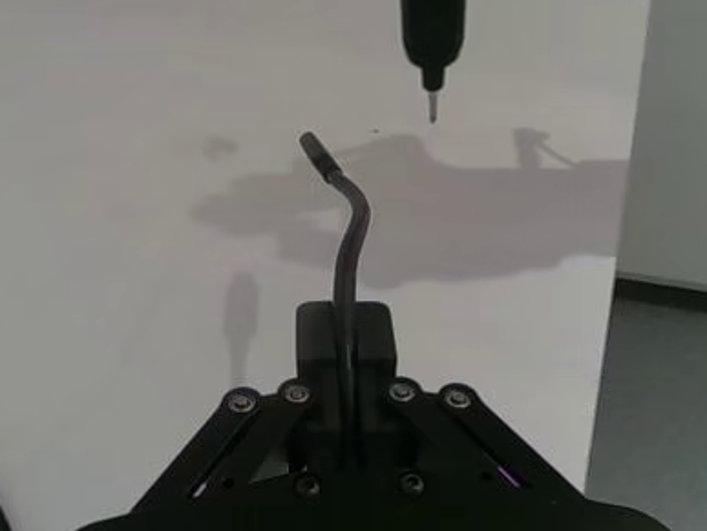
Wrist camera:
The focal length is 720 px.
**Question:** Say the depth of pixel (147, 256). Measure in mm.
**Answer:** ~352 mm

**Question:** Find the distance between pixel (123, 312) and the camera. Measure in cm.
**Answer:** ~33.1 cm

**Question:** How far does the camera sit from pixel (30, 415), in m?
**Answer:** ~0.297 m

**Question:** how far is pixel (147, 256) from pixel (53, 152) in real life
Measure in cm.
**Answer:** ~10.5 cm

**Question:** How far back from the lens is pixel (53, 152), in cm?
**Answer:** ~40.4 cm

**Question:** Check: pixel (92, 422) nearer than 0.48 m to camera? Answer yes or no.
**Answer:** yes

